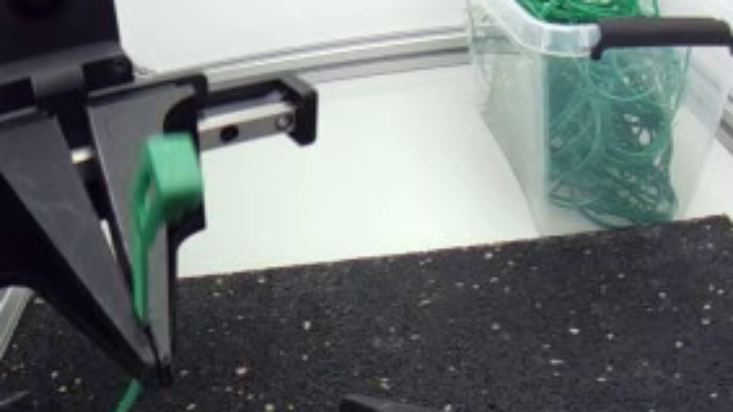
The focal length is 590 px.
Q: Along the viewing direction, how far away is pixel column 480, row 294? Round it.
A: About 39 centimetres
Q: Let me check the distance from pixel column 314, row 247 to pixel column 431, row 45. Round it.
A: About 36 centimetres
Q: Estimate the real-world distance between pixel column 102, row 53 and pixel column 506, row 250. Round it.
A: About 33 centimetres
Q: camera to pixel column 84, row 128 distance pls
Round it.
A: About 16 centimetres
Q: What distance separates pixel column 24, row 379 from pixel column 480, row 294? Round it.
A: About 33 centimetres
Q: Estimate how far from the lens pixel column 102, row 53 is. Round it.
A: About 16 centimetres
Q: Which one's further back, pixel column 431, row 45 or pixel column 506, row 250?
A: Pixel column 431, row 45
